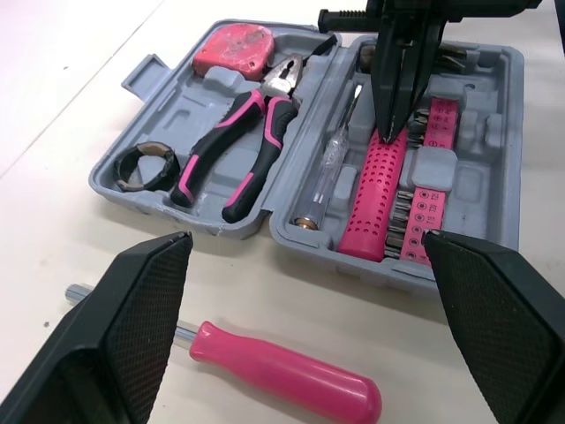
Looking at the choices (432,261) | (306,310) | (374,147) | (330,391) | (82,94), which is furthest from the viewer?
(82,94)

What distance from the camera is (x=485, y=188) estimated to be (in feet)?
0.64

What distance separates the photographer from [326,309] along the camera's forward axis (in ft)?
0.57

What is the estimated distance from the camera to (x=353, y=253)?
0.17 meters

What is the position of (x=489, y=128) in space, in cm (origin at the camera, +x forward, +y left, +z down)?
(20.7, -12.4, -5.0)

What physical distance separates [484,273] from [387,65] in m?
0.16

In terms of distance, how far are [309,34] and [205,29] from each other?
0.381 ft

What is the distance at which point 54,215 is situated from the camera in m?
0.23

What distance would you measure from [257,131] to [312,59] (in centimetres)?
8.1

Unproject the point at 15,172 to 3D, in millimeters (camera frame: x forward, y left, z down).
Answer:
(266, 207, -31)

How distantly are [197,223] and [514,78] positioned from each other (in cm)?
22.2

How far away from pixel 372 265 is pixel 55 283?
0.18 metres

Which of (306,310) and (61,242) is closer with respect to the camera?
(306,310)

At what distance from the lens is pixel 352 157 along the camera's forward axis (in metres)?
0.21

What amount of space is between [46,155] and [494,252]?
1.014 ft

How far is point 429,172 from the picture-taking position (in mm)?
191

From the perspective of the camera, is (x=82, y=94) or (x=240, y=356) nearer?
(x=240, y=356)

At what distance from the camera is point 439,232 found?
95 mm

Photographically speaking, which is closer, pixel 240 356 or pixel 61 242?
pixel 240 356

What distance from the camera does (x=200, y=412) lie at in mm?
156

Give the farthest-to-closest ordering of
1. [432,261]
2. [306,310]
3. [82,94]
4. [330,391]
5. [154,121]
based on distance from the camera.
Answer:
[82,94] → [154,121] → [306,310] → [330,391] → [432,261]

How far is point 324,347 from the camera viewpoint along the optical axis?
164mm

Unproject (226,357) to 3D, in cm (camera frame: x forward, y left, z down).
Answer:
(15.3, 2.5, 6.4)
